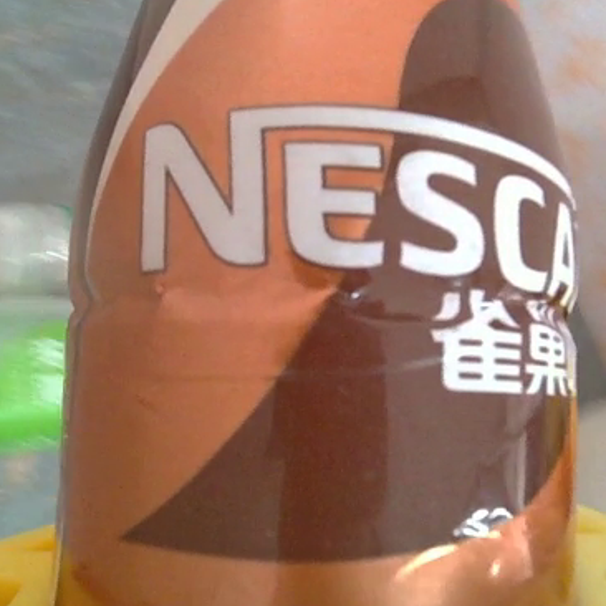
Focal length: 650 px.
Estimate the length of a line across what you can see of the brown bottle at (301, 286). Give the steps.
Real size: about 4.5 cm
Endpoints: (71, 281), (574, 293)
Size in pixels = sqrt((574 - 71)^2 + (293 - 281)^2) = 503 px
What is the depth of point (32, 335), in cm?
24.2
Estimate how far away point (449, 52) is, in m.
0.052
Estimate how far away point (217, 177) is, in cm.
5.2
